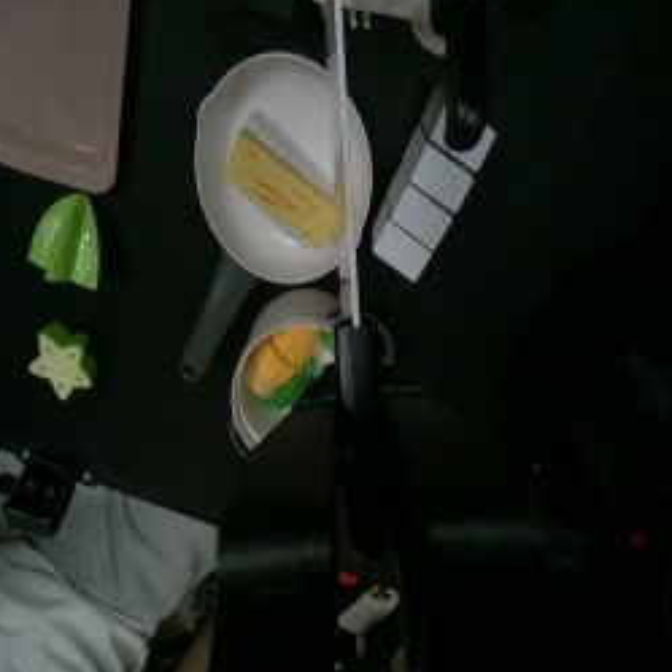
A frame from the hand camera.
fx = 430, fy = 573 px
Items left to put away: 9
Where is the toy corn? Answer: In the pot
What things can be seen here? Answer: There is a pan with a yellow and grey block, a pot with toy corn and something green, a knife, a white segmented block, two green toy food pieces and a pinkish tray.
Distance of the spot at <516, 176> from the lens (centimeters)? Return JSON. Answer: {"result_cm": 29.9}
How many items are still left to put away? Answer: 9 items
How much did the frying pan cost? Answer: Can't tell from the photo
